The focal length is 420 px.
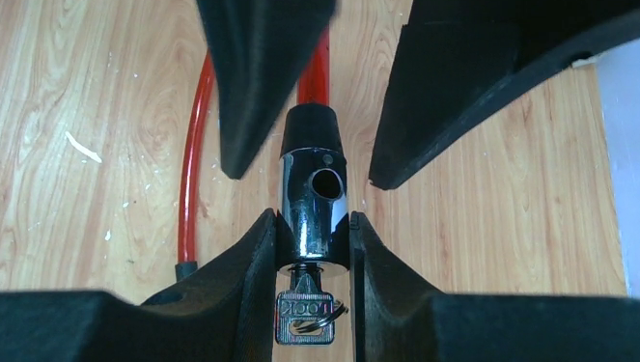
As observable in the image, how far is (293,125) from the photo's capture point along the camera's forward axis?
151 mm

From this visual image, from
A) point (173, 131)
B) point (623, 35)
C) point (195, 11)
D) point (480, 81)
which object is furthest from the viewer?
point (195, 11)

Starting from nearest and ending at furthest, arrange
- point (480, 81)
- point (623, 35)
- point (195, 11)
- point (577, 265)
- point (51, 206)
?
point (623, 35) → point (480, 81) → point (51, 206) → point (195, 11) → point (577, 265)

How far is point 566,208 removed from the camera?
1.588 ft

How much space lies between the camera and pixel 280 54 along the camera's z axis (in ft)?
0.294

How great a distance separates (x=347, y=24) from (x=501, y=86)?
0.344 meters

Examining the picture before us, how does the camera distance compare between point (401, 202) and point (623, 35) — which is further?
point (401, 202)

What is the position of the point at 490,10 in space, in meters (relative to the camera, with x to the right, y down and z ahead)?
(0.051, -0.051, 0.120)

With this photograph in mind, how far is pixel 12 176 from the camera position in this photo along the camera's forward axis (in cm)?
30.9

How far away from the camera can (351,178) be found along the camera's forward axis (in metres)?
0.399

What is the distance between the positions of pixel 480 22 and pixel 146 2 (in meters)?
0.336

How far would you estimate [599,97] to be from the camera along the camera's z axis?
21.47 inches

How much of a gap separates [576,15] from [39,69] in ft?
1.208

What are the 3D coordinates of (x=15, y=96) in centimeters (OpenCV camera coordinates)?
(-23.1, -6.5, 32.0)

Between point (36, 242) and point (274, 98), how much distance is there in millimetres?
289

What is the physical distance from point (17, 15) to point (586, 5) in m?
0.394

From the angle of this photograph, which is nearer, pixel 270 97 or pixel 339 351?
pixel 270 97

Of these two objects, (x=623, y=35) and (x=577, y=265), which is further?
(x=577, y=265)

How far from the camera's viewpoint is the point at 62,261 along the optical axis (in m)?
0.310

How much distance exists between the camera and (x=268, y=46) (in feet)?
0.286

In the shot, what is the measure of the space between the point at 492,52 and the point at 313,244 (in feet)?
0.258

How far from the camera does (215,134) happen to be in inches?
14.38

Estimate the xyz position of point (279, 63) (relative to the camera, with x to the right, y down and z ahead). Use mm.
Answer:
(-9, -26, 92)
